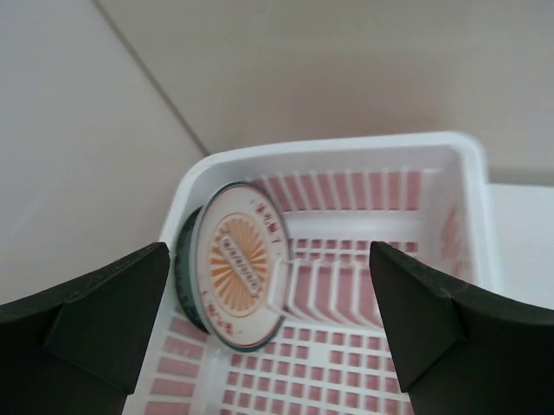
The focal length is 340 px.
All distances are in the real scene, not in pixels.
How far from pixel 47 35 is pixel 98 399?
1.283 feet

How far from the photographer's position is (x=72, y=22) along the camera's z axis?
14.38 inches

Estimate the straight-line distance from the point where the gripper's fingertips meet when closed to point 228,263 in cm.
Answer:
20.2

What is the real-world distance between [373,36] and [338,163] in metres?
0.128

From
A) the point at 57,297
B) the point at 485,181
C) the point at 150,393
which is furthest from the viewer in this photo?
the point at 150,393

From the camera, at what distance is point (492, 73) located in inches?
12.82

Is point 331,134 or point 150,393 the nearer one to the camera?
point 150,393

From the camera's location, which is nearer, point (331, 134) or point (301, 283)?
point (301, 283)

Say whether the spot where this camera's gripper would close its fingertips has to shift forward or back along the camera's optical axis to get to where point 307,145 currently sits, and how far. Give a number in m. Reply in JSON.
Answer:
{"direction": "forward", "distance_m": 0.215}

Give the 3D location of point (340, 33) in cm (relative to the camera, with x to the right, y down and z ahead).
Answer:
(6.1, -17.8, 33.4)

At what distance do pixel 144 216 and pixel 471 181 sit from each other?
1.372 feet

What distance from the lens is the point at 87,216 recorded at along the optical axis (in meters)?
0.409

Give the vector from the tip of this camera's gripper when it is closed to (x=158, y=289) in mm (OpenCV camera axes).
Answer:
(-43, 15, -13)

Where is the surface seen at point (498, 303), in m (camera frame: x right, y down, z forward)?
(0.051, 0.021, 0.077)

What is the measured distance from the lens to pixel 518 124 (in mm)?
367

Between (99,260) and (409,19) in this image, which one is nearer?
(409,19)

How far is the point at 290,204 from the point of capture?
44.8 cm

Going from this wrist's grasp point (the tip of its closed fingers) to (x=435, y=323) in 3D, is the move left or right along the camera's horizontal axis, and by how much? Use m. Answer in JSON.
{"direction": "right", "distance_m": 0.045}

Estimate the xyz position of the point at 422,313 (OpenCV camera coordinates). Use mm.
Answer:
(39, 28, 92)

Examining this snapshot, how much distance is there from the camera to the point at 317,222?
460mm

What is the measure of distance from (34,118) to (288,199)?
29.0cm

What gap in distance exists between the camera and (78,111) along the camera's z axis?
383 mm

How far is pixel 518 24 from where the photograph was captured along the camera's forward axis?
28.2cm

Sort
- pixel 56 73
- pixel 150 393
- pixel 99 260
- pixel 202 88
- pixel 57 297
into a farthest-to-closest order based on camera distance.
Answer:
pixel 202 88 > pixel 99 260 > pixel 56 73 > pixel 150 393 > pixel 57 297

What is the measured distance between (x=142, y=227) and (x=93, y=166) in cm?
11.8

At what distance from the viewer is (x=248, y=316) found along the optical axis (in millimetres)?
359

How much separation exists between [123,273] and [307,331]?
0.327 m
